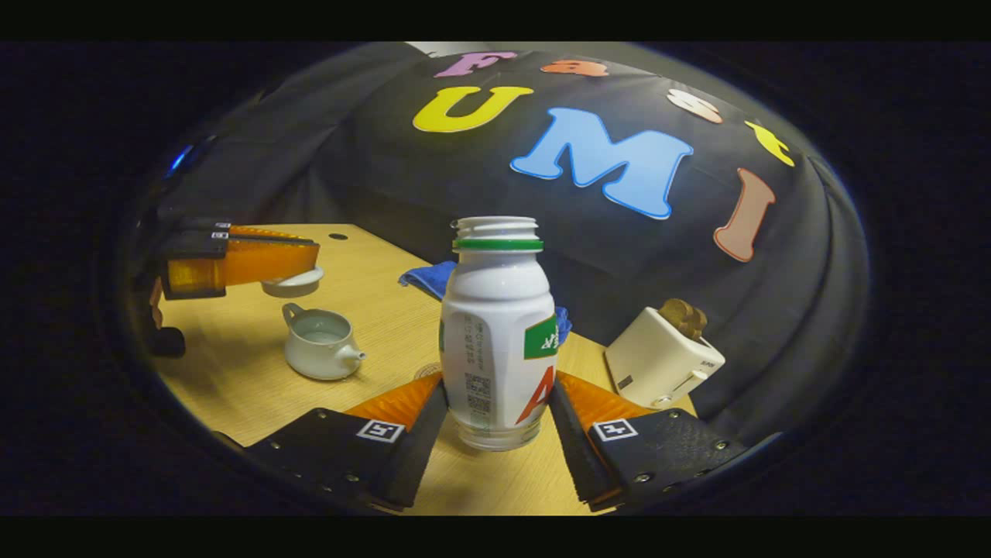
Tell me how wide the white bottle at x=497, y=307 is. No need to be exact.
5 centimetres
